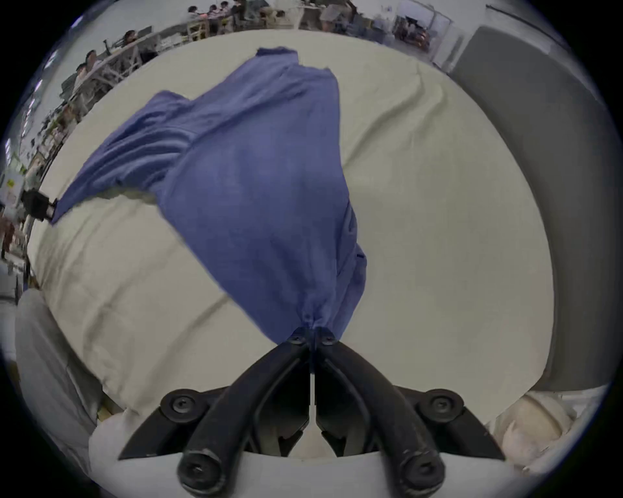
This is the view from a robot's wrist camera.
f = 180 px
depth reading for the shirt at (256, 189): 128 millimeters
depth at point (287, 168): 130 millimeters
distance camera to point (167, 164): 136 millimeters
